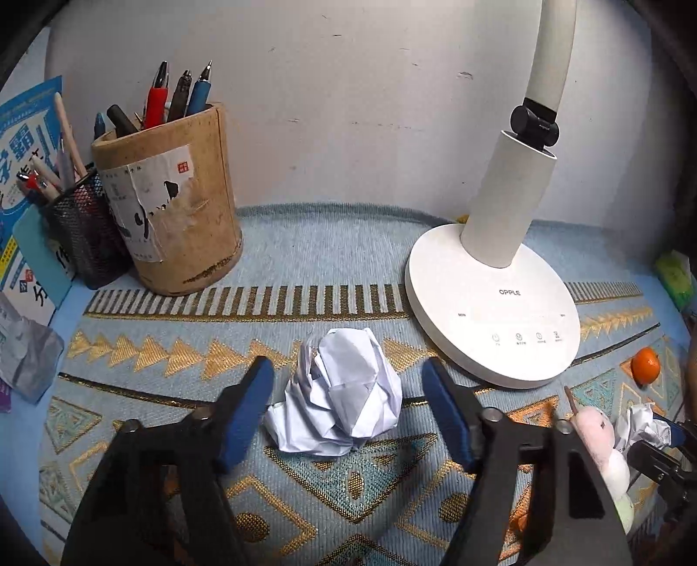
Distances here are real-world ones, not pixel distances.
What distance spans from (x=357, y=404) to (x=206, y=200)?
0.468 feet

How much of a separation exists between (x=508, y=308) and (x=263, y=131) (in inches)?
8.99

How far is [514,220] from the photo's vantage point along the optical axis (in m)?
0.16

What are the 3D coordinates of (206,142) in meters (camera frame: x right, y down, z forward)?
(-0.080, -0.086, 0.122)

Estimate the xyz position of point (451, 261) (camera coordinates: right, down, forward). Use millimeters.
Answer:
(81, -22, 191)

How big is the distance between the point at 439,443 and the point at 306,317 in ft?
0.36

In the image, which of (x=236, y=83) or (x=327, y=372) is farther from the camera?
(x=236, y=83)

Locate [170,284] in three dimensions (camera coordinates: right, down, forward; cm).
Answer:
(-12.5, -0.4, 16.3)

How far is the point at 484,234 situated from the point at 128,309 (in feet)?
0.93

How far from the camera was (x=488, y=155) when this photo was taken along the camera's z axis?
7.89 inches

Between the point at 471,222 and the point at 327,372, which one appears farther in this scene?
the point at 471,222

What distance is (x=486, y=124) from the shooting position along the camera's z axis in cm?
17.8

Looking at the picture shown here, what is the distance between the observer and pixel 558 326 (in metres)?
0.15

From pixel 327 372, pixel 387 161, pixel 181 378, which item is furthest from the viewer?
pixel 387 161

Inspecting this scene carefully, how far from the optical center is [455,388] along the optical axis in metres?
0.09

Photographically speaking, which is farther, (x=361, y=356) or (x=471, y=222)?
(x=471, y=222)

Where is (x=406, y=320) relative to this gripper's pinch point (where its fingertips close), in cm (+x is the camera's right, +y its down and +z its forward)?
(4.0, -1.5, 4.2)

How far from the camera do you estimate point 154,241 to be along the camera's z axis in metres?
0.14

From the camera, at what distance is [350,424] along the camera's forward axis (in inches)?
3.48

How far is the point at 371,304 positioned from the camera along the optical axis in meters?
0.18

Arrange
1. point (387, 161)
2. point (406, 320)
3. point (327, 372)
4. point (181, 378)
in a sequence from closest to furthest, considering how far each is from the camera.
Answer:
point (327, 372) < point (181, 378) < point (406, 320) < point (387, 161)

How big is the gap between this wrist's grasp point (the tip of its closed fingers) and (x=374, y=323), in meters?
0.05

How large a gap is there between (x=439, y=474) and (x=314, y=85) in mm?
262

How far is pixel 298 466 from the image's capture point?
0.11 m

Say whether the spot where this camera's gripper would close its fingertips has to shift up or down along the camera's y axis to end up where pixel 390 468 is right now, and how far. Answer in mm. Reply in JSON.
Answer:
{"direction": "down", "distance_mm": 53}

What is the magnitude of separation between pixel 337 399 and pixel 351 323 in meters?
0.08

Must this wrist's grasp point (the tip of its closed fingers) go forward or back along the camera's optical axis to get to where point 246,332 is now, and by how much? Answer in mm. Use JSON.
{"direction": "forward", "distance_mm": 27}
